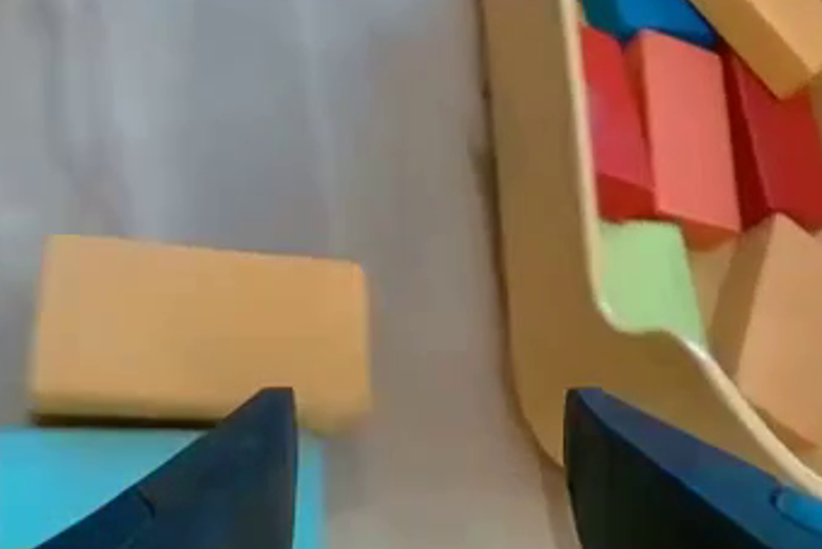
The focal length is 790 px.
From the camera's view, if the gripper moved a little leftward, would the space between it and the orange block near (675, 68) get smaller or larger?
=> larger
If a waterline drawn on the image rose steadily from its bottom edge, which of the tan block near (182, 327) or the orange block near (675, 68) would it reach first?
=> the tan block
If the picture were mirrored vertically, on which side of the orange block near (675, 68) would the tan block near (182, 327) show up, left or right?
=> left
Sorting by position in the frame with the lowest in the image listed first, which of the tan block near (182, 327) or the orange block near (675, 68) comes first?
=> the tan block
